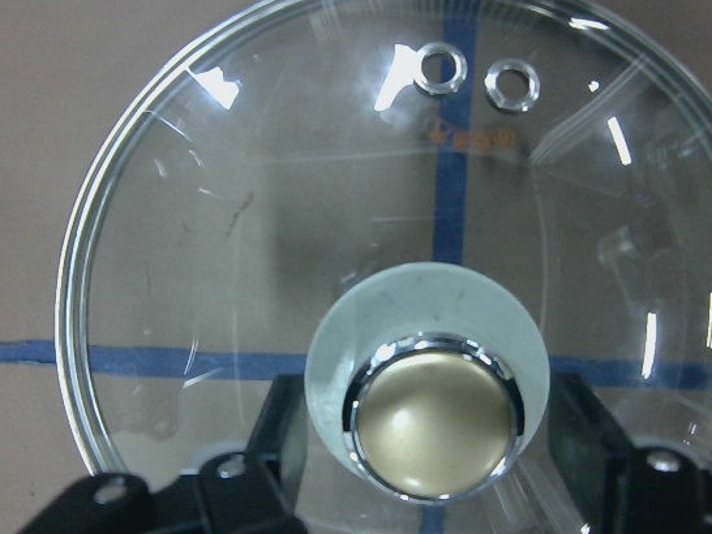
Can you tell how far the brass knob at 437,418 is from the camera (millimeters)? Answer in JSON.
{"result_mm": 142}
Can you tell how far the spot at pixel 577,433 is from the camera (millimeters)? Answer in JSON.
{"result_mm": 133}
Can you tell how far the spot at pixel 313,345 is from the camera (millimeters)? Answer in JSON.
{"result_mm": 168}
